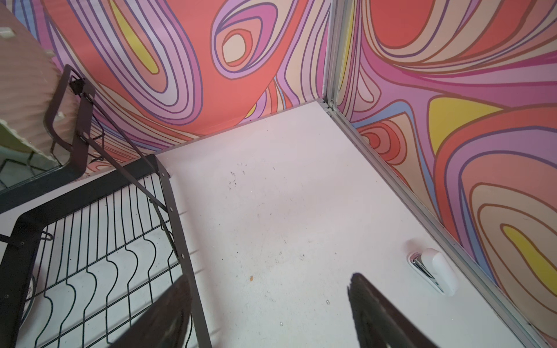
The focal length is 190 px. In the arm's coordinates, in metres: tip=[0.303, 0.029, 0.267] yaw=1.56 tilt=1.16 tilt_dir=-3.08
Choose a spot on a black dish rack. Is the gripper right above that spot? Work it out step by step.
Black dish rack: at (97, 256)
Where the gripper would land: (290, 324)
Offset right in the image ≈ -0.353 m
Offset up in the image ≈ 0.100 m
Image right, in the arm's axes = (cos(yaw), sin(yaw)) = (cos(1.56), sin(1.56)) = (0.011, 1.000)
Image up, in the arm's axes = (-sin(yaw), cos(yaw)) = (-1.000, 0.011)
Move = offset right * image right + offset up * image up = -0.353 * (0.011, 1.000) + 0.100 * (-1.000, 0.011) = (-0.104, -0.352) m
Goal = tip + move = (0.303, 0.029) + (-0.104, -0.352) = (0.199, -0.323) m
Length of the move = sqrt((-0.104)^2 + (-0.352)^2) = 0.367 m
Lined up (within 0.02 m)? 0.367 >= 0.02, so no
